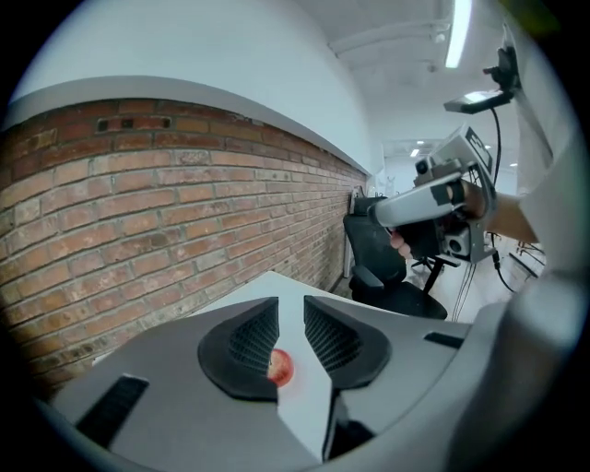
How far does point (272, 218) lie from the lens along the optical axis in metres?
0.642

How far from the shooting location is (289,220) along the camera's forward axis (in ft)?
2.452

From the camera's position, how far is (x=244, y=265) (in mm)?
540

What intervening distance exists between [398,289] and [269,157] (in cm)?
116.1

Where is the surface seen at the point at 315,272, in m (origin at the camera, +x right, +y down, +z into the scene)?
(0.178, 0.311, 1.061)

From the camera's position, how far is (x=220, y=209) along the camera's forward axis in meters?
0.443

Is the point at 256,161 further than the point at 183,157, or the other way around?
the point at 256,161

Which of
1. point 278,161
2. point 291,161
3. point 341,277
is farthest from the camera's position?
point 341,277

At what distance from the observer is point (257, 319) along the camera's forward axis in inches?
3.23

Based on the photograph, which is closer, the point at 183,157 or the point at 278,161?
the point at 183,157

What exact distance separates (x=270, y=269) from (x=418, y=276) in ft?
6.739

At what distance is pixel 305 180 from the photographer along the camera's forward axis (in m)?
0.834

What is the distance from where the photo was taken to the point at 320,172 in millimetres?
974

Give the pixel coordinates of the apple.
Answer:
(279,367)

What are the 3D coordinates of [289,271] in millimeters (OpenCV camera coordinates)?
(-23, 222, 779)

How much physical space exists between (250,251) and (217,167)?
0.342 metres

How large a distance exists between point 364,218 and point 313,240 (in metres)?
0.442

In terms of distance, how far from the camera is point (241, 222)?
512mm
